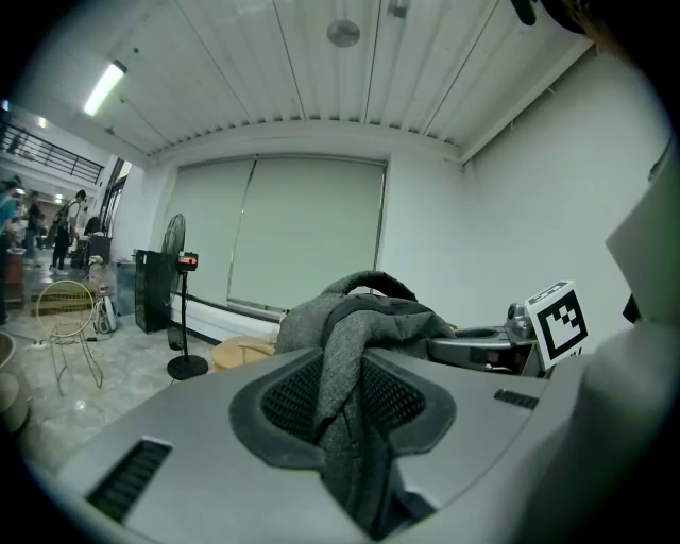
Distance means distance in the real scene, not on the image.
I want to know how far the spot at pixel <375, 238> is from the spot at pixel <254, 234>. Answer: 175 centimeters
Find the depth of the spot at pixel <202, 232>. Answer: 220 centimeters
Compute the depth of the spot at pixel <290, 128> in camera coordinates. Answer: 187 centimeters
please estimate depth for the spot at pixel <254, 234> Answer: 217 centimeters
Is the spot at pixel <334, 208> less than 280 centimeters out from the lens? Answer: yes
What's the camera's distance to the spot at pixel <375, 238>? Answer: 215 centimeters
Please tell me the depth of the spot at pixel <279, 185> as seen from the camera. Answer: 219 centimeters
